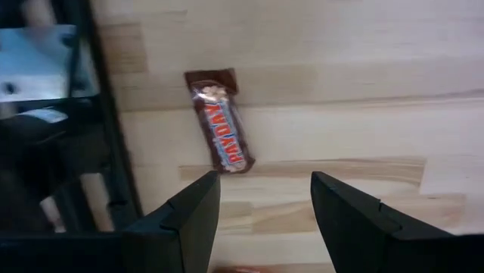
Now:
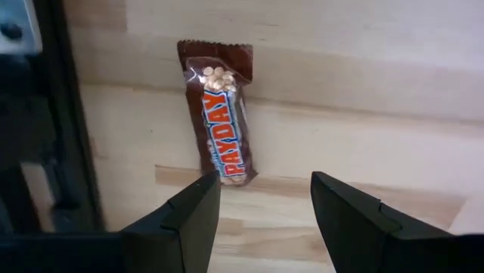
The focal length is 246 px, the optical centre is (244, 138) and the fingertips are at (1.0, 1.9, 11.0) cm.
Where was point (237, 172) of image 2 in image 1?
[238, 160]
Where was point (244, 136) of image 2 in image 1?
[240, 132]
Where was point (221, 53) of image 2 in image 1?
[215, 76]
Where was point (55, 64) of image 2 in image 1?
[105, 100]
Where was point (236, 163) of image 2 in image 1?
[236, 152]
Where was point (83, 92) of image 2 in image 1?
[122, 118]
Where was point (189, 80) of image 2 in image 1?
[194, 98]
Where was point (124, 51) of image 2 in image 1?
[148, 85]
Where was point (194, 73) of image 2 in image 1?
[196, 92]
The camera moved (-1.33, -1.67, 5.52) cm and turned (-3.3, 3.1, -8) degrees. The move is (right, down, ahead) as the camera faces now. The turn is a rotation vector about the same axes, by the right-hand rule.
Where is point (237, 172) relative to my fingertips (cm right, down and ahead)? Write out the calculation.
In image 1: (238, 160)
Lens distortion: small
Without the rotation = (238, 160) rotated by (3.3, -3.1, 8) degrees = (223, 144)
Disparity in y = 144 - 172 = -28 px
Pixels from centre = 144 - 138 = 6 px
Depth = (focal length * move down - pixels from centre * move ahead) / disparity = (246 * (-1.67) - 6 * 5.52) / (-28) = (-410.82 - 33.12) / (-28) = -443.94 / (-28) = 15.9 cm
Right of the camera = (x - centre x) * depth / focal length = (237 - 244) * 15.9 / 246 = -0.5 cm
Down from the camera = (y - centre y) * depth / focal length = (172 - 138) * 15.9 / 246 = 2.2 cm
From the fingertips = (right, down, depth) - fingertips = (-0.5, 2.2, 15.9) - (1.0, 1.9, 11.0) = (-1.5, 0.3, 4.9) cm
Between the fingers? no
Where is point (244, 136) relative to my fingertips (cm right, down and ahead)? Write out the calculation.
In image 1: (240, 132)
Lens distortion: small
Without the rotation = (240, 132) rotated by (3.3, -3.1, 8) degrees = (229, 116)
Disparity in y = 116 - 136 = -20 px
Pixels from centre = 116 - 138 = -22 px
Depth = (focal length * move down - pixels from centre * move ahead) / disparity = (246 * (-1.67) - (-22) * 5.52) / (-20) = (-410.82 - (-121.44)) / (-20) = -289.38 / (-20) = 14.5 cm
Right of the camera = (x - centre x) * depth / focal length = (244 - 244) * 14.5 / 246 = 0.0 cm
Down from the camera = (y - centre y) * depth / focal length = (136 - 138) * 14.5 / 246 = -0.1 cm
From the fingertips = (right, down, depth) - fingertips = (0.0, -0.1, 14.5) - (1.0, 1.9, 11.0) = (-1.0, -2.0, 3.5) cm
Between the fingers? no
